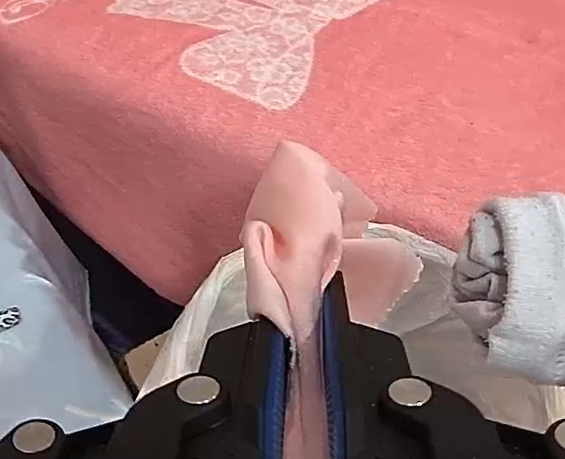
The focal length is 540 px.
Prompt: From the camera, how far is the spot at pixel (276, 403)? Give it in inches. Number only.
Response: 3.3

Prompt: From the camera, how far is the spot at pixel (50, 195)? Give it in inches. Number only.
Response: 22.2

Prompt: From the camera, how far is the spot at pixel (385, 412)? Give it in inches. Number only.
Response: 3.1

Prompt: From the camera, how far is the spot at pixel (276, 102)? Give it in inches. Number only.
Response: 15.7

Prompt: From the camera, how far is the spot at pixel (54, 321)? Give it in inches. Number only.
Response: 12.5

Prompt: From the camera, how far is the spot at pixel (376, 21)? Give it in inches. Number only.
Response: 19.4

Prompt: What depth would a depth sensor at the camera report for the spot at pixel (34, 367)? Give it in inches. Number only.
Response: 11.5

Prompt: Could you tell me how far apart the spot at pixel (34, 367) and the spot at pixel (50, 195) really are? Give it in inches. Number only.
Response: 12.4

